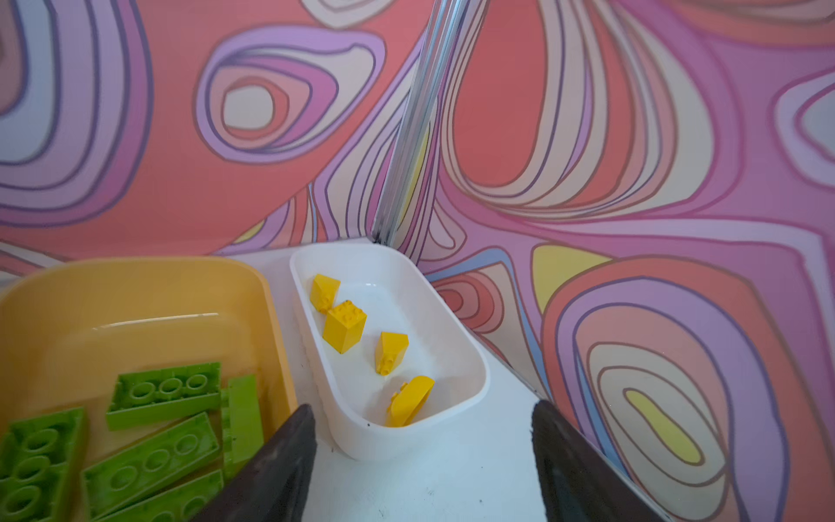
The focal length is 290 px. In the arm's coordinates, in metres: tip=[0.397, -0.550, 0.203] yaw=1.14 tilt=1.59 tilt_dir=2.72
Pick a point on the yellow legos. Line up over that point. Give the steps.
Yellow legos: pixel (344, 327)
Spot straight below the gripper: below the image
Error right in the image ≈ -0.035 m
Error up in the image ≈ 0.192 m
Image right, in the arm's axes = (cos(yaw), sin(yaw)) = (cos(1.14), sin(1.14)) = (0.418, 0.909)
Image up, in the arm's axes = (-sin(yaw), cos(yaw)) = (-0.909, 0.418)
Move = error right · image right + error up · image up = -0.035 · (0.418, 0.909) + 0.192 · (-0.909, 0.418) = (-0.189, 0.048) m
Goal = tip + move = (0.397, -0.550) + (-0.189, 0.048) = (0.208, -0.502) m
Distance to move = √((-0.189)² + 0.048²) = 0.195 m
Lined up already (within 0.02 m)? 0.195 ≥ 0.02, so no
